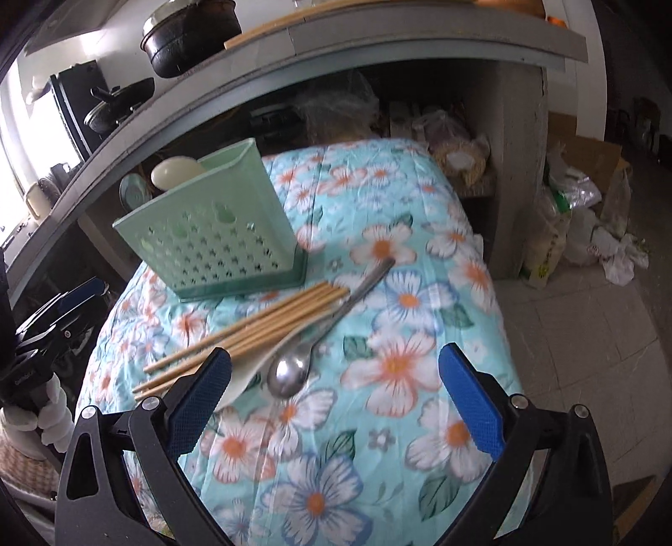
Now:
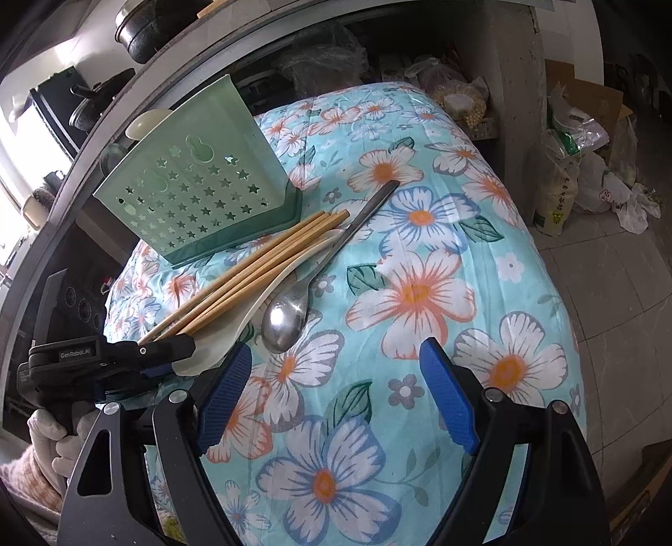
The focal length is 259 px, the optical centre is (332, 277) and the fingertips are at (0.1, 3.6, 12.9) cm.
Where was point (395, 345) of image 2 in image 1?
[377, 404]
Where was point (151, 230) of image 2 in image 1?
[166, 268]
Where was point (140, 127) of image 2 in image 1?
[167, 174]
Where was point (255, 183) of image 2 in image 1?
[269, 247]
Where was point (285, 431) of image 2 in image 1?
[287, 462]
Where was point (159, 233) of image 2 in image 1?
[173, 272]
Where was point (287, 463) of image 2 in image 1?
[287, 486]
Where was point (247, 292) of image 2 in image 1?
[257, 346]
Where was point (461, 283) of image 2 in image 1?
[434, 361]
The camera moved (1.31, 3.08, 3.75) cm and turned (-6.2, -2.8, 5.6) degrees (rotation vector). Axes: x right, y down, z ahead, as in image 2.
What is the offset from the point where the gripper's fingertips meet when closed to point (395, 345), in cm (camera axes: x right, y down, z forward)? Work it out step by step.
Same point in image 1: (377, 404)
Lens distortion: too large to triangulate
Depth ≈ 13.1 cm
Right of the camera ≈ 3.3 cm
Down from the camera ≈ 3.6 cm
Offset = (right, down, depth) - fingertips = (3.3, 3.6, 13.1) - (0.1, 3.6, 12.9) = (3.2, 0.0, 0.2) cm
Between the fingers? maybe
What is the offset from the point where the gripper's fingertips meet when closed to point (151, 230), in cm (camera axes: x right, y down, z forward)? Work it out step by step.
Same point in image 1: (166, 268)
Lens distortion: too large to triangulate
Depth ≈ 22.9 cm
Right of the camera ≈ -19.8 cm
Down from the camera ≈ -5.2 cm
Offset = (right, down, depth) - fingertips = (-19.8, -5.2, 22.9) - (0.1, 3.6, 12.9) = (-19.9, -8.8, 10.0) cm
Between the fingers? no
